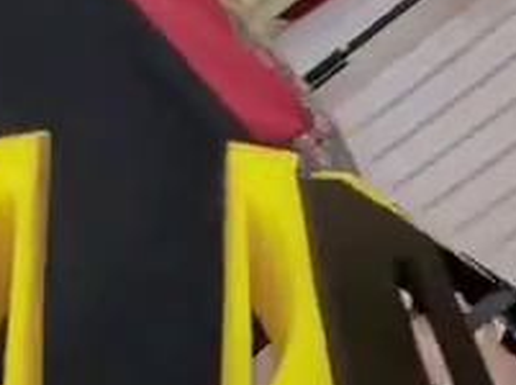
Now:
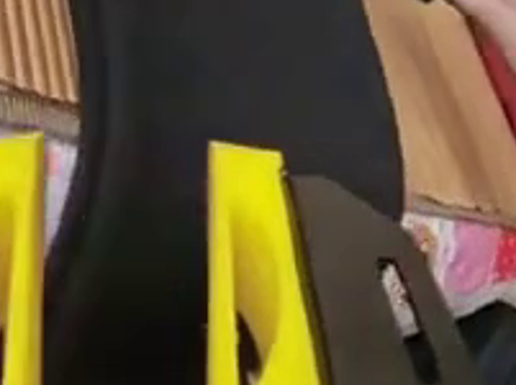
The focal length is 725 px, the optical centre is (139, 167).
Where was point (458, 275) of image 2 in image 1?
hidden
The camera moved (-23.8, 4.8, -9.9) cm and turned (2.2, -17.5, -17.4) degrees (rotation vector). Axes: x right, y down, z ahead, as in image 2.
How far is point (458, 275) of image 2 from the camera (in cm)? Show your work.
Match in image 1: hidden, so can't triangulate
Depth by eye ≈ 59.4 cm
